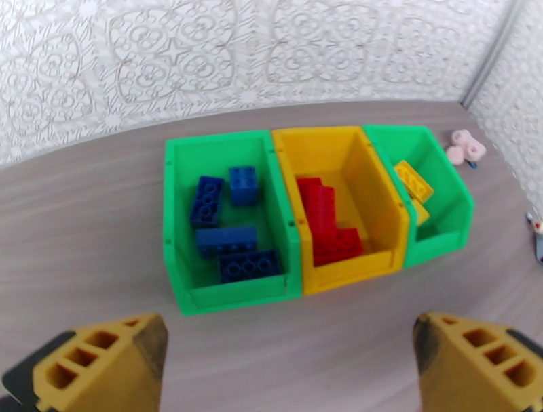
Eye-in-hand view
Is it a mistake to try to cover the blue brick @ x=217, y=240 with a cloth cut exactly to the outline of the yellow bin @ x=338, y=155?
no

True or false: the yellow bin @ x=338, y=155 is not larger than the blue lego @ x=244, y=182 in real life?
false

